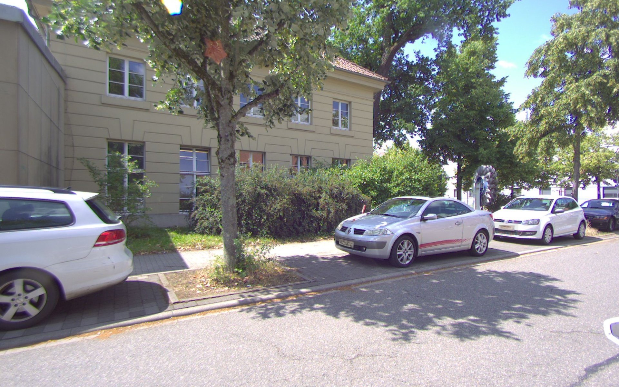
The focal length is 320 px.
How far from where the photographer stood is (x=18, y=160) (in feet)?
21.0

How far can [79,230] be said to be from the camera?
146 inches

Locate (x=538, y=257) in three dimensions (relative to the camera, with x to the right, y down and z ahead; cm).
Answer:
(536, 140, 749)

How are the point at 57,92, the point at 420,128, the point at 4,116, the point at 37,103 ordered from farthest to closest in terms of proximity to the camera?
the point at 420,128 > the point at 57,92 > the point at 37,103 > the point at 4,116

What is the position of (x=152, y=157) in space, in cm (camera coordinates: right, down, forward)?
(-641, -147, 1273)

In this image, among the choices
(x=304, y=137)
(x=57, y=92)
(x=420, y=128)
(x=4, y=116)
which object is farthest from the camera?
(x=420, y=128)

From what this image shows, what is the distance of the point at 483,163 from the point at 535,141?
8276 mm

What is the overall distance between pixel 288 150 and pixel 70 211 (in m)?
12.5

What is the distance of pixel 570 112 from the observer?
12.1m

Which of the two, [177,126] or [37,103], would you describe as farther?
[177,126]

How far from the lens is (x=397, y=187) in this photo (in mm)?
12279

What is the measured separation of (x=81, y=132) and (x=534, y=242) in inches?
613

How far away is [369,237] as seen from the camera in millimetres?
6151

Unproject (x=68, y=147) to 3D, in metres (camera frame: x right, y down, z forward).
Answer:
(-8.70, -1.65, 11.33)

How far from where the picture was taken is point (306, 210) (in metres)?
10.3

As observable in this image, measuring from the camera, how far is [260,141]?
49.5ft

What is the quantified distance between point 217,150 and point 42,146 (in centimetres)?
651

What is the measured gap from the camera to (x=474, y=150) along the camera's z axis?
22293mm

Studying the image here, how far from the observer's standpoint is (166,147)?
13.0 m

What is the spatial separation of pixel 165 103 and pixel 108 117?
7442 millimetres

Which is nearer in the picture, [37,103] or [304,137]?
[37,103]

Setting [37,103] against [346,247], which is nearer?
[346,247]

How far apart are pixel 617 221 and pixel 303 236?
46.4ft
